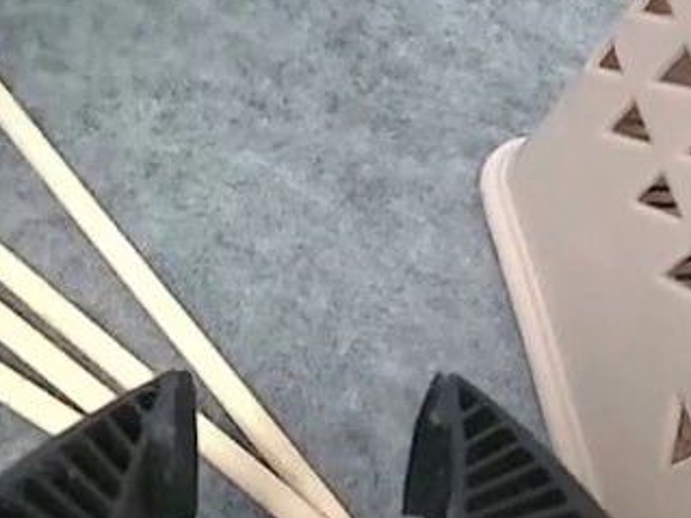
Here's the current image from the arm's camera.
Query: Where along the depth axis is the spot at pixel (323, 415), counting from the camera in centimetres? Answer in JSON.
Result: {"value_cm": 19.3}
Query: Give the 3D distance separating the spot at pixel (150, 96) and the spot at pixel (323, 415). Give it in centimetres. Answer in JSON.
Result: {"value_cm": 8.1}
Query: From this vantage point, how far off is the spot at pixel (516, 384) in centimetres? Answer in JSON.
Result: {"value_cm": 21.1}
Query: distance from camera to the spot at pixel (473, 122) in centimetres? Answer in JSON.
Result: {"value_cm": 24.3}
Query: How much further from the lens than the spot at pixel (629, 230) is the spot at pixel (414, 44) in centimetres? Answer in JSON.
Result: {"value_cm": 6.2}
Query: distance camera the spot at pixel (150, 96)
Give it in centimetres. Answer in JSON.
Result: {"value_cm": 21.5}
